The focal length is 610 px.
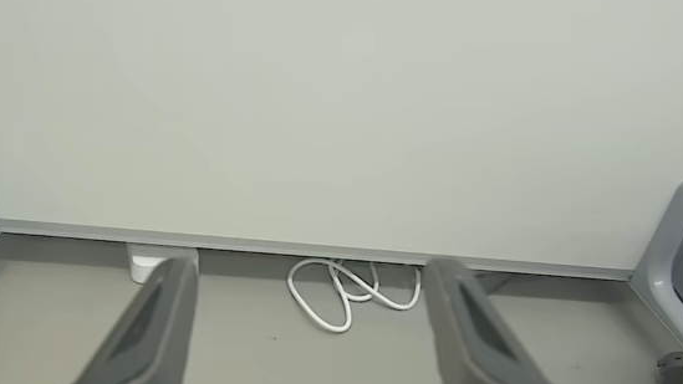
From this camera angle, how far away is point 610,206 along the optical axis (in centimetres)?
85.4

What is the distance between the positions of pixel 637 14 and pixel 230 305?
0.617 metres

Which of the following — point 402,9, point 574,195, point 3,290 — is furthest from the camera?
point 574,195

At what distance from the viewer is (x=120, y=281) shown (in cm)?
82.2

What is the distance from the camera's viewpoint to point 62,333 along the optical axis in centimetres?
72.5

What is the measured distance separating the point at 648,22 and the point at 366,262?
0.495m

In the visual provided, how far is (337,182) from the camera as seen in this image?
796 millimetres

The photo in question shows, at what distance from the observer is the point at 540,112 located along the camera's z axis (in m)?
0.772

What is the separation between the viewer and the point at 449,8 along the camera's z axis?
0.696 metres

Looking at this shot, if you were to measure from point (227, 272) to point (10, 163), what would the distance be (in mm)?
315

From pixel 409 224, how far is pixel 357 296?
0.132m

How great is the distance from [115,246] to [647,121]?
2.456ft

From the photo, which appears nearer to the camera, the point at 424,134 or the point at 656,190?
the point at 424,134

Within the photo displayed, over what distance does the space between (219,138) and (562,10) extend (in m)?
0.426

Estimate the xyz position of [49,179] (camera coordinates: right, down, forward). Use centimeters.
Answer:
(-36.5, -1.6, 75.7)

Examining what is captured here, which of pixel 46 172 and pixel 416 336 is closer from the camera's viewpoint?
pixel 46 172

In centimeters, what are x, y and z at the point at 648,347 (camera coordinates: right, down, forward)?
(44.7, 22.6, 87.8)

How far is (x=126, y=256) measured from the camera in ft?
2.871

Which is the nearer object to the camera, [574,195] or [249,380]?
[249,380]

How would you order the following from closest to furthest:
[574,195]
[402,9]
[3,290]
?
[402,9] → [3,290] → [574,195]

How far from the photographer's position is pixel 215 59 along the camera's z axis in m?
0.700

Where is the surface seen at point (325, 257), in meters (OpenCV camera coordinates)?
(-0.024, 0.100, 0.925)

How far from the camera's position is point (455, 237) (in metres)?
0.857
